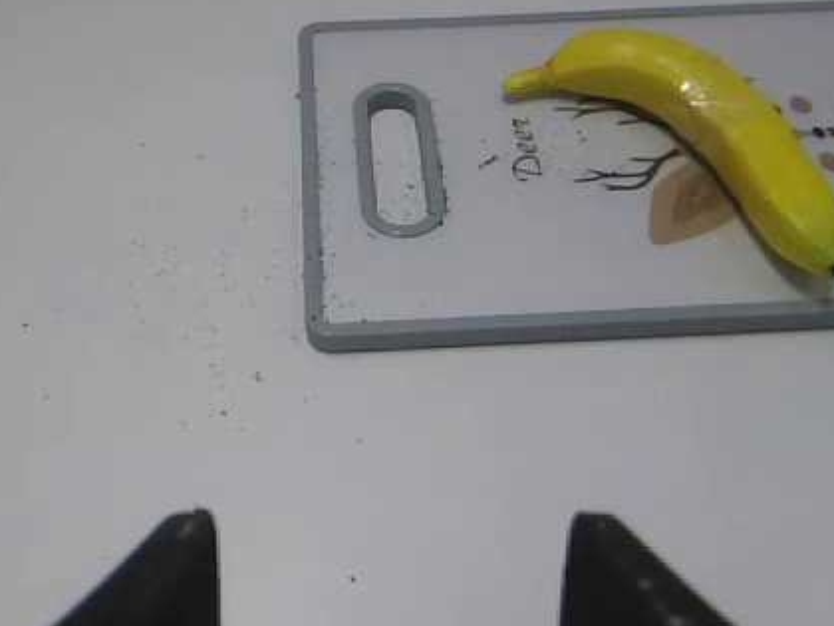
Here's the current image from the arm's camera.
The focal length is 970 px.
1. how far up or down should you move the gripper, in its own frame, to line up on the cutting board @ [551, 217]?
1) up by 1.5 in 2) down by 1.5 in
2) down by 1.5 in
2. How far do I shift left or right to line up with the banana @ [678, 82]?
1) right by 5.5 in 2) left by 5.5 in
1) right by 5.5 in
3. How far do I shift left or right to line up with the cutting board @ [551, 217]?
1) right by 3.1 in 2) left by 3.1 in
1) right by 3.1 in
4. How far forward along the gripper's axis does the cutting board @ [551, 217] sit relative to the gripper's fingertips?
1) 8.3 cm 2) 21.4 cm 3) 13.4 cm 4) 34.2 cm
4) 34.2 cm
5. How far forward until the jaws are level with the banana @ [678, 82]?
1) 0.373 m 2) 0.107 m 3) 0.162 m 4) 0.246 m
1) 0.373 m
